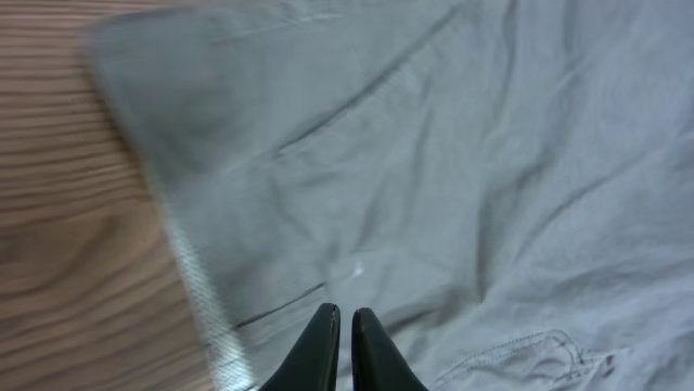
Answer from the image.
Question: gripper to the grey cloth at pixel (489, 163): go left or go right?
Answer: right

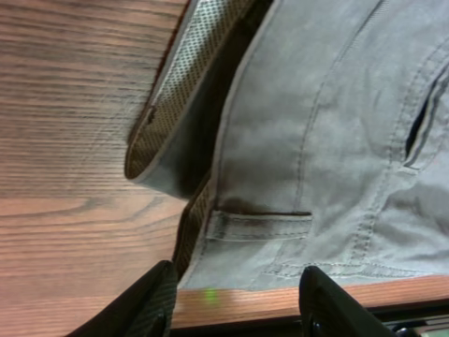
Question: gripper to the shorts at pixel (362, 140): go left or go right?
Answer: right

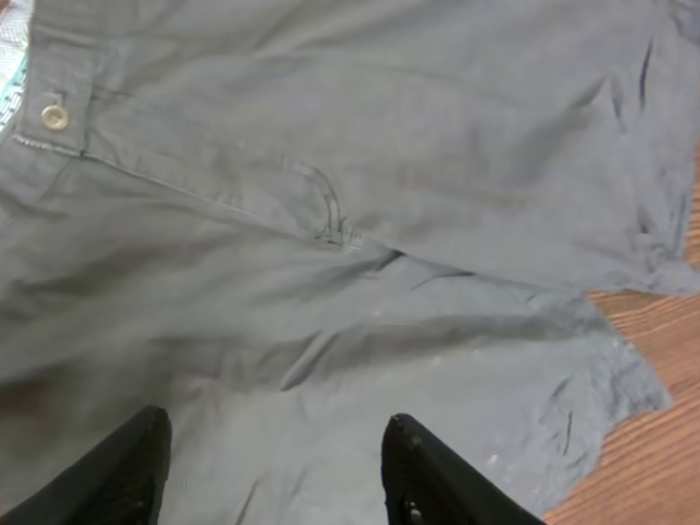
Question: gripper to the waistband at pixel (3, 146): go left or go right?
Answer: left

